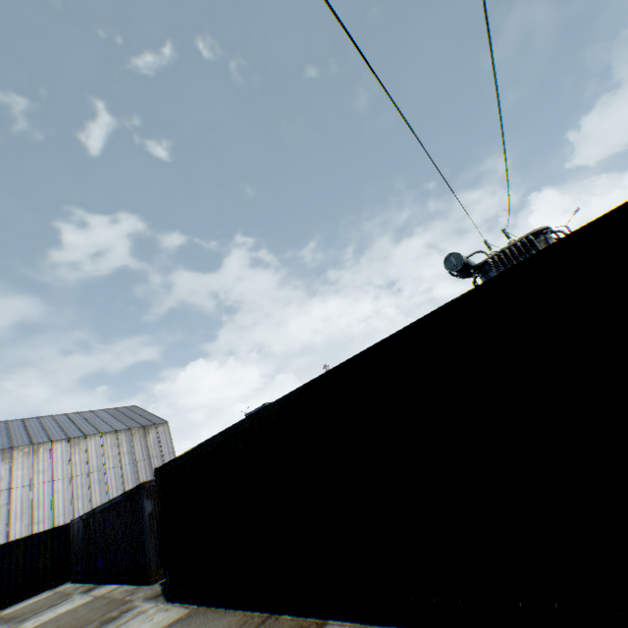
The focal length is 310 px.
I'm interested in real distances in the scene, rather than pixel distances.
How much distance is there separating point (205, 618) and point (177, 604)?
2.00 m

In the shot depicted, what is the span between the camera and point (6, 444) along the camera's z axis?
3066 centimetres

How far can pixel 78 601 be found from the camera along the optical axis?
11422 mm

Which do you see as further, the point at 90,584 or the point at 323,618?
the point at 90,584

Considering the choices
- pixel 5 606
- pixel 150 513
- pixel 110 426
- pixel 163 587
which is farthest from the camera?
pixel 110 426

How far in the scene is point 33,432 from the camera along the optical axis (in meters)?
34.8

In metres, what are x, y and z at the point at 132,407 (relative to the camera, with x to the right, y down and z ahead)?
(-27.46, 14.21, 47.62)

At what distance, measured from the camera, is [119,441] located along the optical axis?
1404 inches

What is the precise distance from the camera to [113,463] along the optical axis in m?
33.8

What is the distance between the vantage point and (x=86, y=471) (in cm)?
3203

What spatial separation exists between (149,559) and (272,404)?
9.10 metres

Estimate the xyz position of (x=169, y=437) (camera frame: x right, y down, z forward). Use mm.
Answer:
(-18049, 15357, 39156)

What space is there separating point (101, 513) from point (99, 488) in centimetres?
2267

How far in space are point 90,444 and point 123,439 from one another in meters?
3.08

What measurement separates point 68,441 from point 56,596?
23.4 metres

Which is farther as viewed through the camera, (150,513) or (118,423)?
(118,423)

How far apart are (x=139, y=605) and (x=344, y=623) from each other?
23.6 feet

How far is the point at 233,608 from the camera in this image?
5734 mm

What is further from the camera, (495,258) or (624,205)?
(495,258)

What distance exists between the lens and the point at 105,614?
328 inches

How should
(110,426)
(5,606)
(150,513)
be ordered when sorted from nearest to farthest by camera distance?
(150,513) < (5,606) < (110,426)

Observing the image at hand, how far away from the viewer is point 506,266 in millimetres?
11117

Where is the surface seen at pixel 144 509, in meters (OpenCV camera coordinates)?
(-5.78, 6.68, 10.72)
